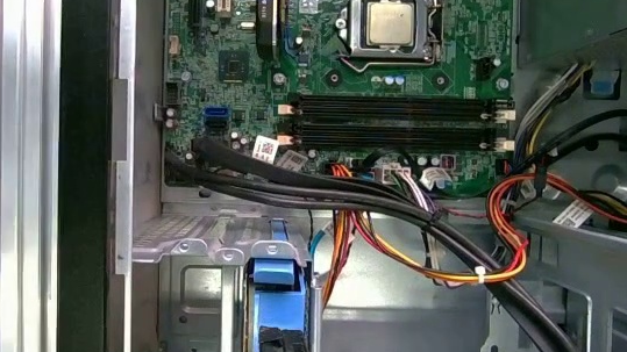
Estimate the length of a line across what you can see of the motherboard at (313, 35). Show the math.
Physical size ≈ 24.5 cm
Edge pixels: (167, 33), (513, 39)
Size in pixels = sqrt((513 - 167)^2 + (39 - 33)^2) = 346 px
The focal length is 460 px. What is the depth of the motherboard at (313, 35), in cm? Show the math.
Depth = focal length * physical size / size in pixels = 460 * 24.5 / 346 = 32.6 cm
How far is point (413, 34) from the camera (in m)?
0.318
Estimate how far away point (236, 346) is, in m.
0.192
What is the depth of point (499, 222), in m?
0.285
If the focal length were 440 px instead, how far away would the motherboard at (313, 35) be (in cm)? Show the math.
Depth = focal length * physical size / size in pixels = 440 * 24.5 / 346 = 31.2 cm
